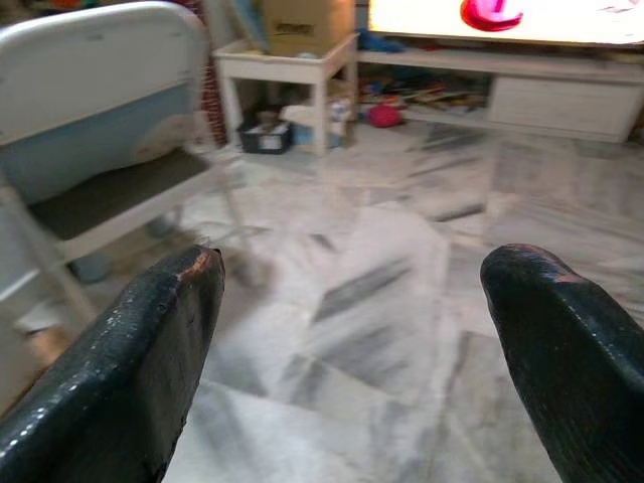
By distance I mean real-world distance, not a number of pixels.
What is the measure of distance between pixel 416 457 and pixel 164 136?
0.867 metres

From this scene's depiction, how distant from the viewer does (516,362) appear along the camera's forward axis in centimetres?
8.9

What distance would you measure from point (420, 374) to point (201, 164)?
69.9cm

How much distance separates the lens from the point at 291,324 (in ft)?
3.475

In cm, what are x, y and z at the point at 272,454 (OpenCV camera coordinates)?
(-10.6, 44.1, 81.9)

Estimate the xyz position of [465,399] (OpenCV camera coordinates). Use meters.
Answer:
(0.308, 0.358, 0.889)

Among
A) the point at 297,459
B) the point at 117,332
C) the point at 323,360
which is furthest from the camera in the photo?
the point at 323,360

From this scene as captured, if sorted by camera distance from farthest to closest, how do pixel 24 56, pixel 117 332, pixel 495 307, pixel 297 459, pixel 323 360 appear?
1. pixel 323 360
2. pixel 297 459
3. pixel 24 56
4. pixel 495 307
5. pixel 117 332

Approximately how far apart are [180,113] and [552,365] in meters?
0.945

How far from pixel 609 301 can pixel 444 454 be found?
876 millimetres

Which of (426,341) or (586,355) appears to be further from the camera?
(426,341)

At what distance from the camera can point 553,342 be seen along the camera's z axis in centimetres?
7.3

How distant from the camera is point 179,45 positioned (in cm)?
76.4

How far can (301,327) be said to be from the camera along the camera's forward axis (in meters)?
1.050

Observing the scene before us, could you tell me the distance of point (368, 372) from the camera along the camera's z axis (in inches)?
37.18

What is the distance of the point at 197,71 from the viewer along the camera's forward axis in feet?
2.761

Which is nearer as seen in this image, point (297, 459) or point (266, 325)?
point (297, 459)

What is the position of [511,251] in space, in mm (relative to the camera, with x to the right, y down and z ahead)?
(42, 3, 92)

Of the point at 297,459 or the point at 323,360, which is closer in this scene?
the point at 297,459

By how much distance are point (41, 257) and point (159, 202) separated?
238 mm

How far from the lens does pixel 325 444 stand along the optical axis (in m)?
0.830

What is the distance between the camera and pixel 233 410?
88.9cm

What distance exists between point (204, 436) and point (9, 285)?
0.674 metres
